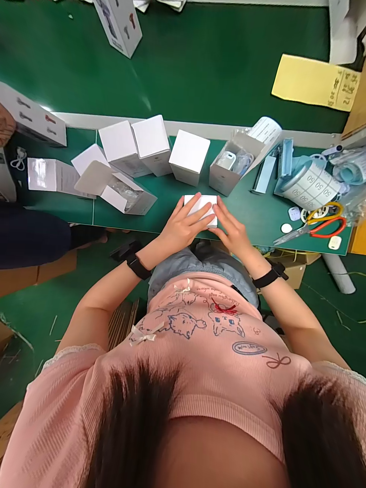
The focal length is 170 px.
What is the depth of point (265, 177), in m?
0.493
